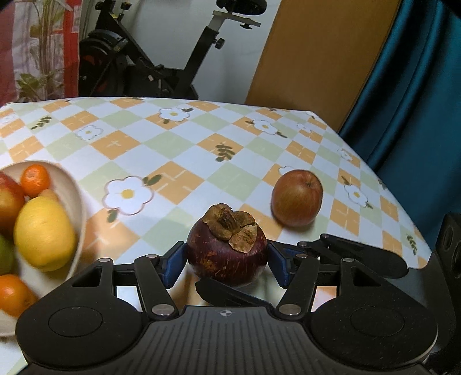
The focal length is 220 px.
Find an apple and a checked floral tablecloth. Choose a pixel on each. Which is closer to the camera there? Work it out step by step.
Apple: pixel (297, 198), depth: about 21.3 cm
Checked floral tablecloth: pixel (179, 152), depth: about 28.5 cm
Depths: 21.3 < 28.5
Answer: apple
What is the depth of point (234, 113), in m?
0.42
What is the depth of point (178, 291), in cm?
16.3
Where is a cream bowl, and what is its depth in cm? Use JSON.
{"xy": [73, 184], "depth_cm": 17.1}
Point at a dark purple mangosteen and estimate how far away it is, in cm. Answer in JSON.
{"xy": [227, 254], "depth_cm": 12.6}
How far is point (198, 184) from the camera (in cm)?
25.3
